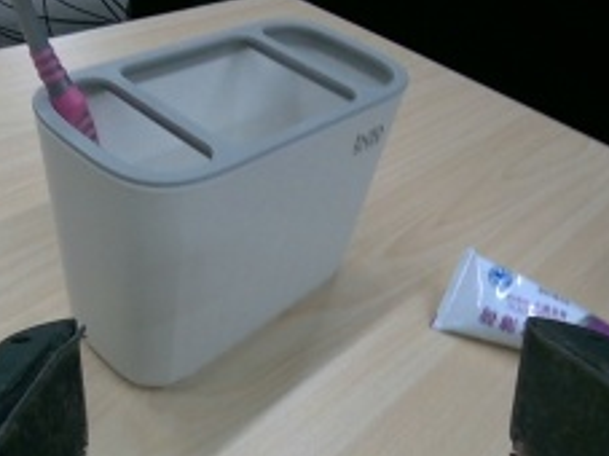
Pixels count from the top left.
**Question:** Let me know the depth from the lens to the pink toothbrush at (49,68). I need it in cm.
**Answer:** 18.6

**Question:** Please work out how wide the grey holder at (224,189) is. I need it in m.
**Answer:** 0.139

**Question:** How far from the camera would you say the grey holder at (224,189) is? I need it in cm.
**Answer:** 18.7

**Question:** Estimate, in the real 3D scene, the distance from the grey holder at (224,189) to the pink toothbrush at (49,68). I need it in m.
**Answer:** 0.068

